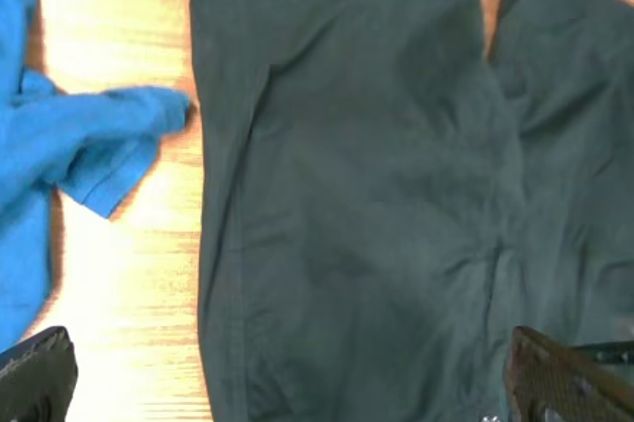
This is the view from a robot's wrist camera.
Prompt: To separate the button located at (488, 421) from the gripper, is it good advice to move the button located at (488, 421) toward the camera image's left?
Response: no

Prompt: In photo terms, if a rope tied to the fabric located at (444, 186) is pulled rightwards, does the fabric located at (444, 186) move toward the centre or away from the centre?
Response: away from the centre

